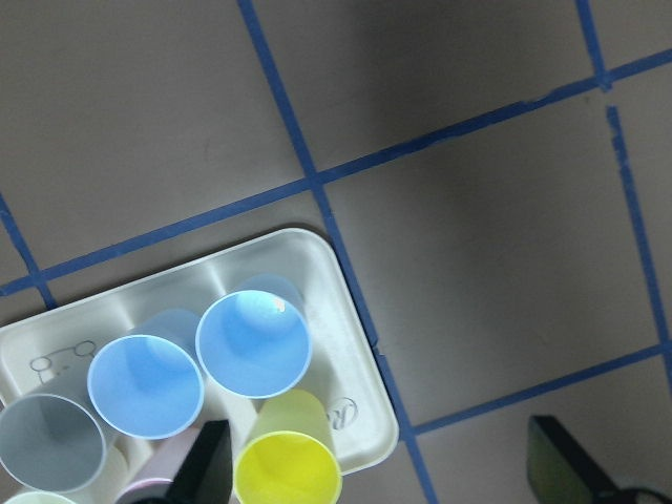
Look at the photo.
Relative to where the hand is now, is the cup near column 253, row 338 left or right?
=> left
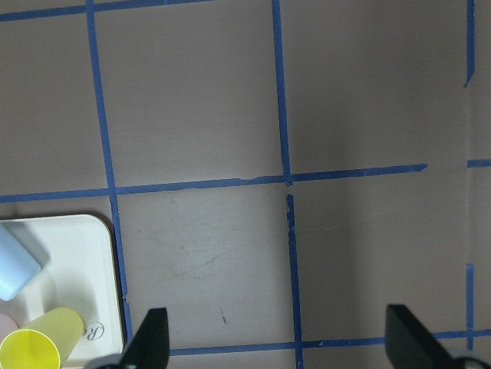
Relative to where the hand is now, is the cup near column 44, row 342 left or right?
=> left
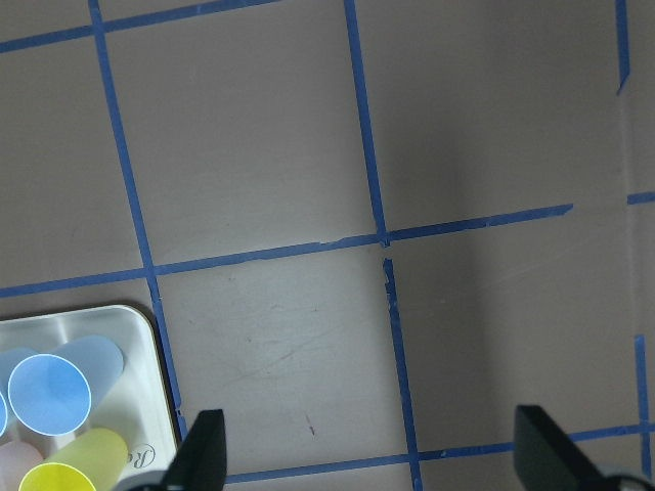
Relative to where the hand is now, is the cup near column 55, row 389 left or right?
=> left
